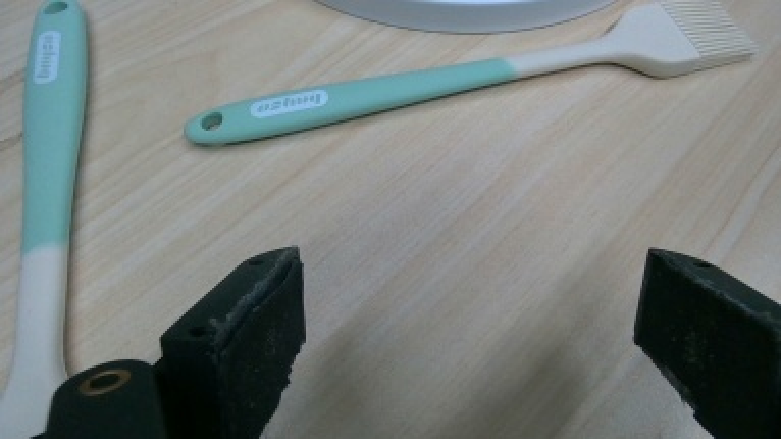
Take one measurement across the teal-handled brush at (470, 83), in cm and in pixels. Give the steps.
Actual size ~ 19.7 cm
Opposite edges: (209, 144), (736, 23)
Apparent size = sqrt((736 - 209)**2 + (144 - 23)**2) = 541 px
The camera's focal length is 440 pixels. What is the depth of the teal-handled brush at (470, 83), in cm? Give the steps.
Distance = focal length * actual size / apparent size = 440 * 19.7 / 541 = 16.0 cm
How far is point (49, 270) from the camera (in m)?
0.117
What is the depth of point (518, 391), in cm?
11.3
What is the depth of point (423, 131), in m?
0.146
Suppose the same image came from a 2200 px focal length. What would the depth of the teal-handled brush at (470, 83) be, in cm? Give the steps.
Distance = focal length * actual size / apparent size = 2200 * 19.7 / 541 = 80.1 cm
